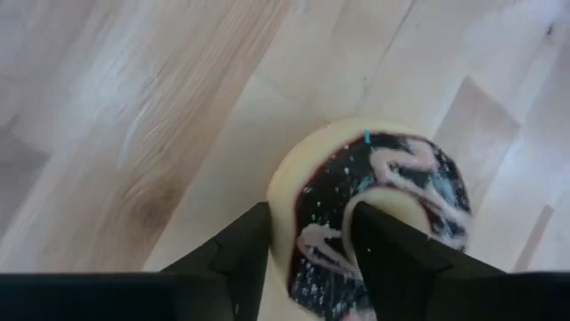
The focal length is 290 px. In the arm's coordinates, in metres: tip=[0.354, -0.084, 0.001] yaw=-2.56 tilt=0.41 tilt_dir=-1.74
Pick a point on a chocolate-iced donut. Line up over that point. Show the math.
Chocolate-iced donut: pixel (328, 198)
Going straight down, the gripper lands at: (313, 213)
Offset right in the picture ~ -0.002 m
Offset up in the picture ~ 0.008 m
Picture right, in the arm's axes = (cos(yaw), sin(yaw)) = (cos(-2.56), sin(-2.56)) = (-0.836, -0.549)
Picture up, in the arm's axes = (-sin(yaw), cos(yaw)) = (0.549, -0.836)
Move = offset right * picture right + offset up * picture up = -0.002 * (-0.836, -0.549) + 0.008 * (0.549, -0.836) = (0.006, -0.006) m
Goal = tip + move = (0.354, -0.084) + (0.006, -0.006) = (0.360, -0.090) m
Distance to move = sqrt(0.006**2 + (-0.006)**2) = 0.008 m
Lined up already (within 0.02 m)? 0.008 < 0.02, so yes
